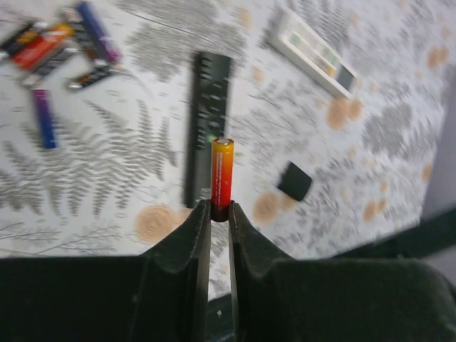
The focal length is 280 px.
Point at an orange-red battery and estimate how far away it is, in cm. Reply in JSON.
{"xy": [221, 167], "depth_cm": 13.0}
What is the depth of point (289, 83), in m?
0.331
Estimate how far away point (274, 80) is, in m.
0.318
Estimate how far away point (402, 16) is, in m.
0.425
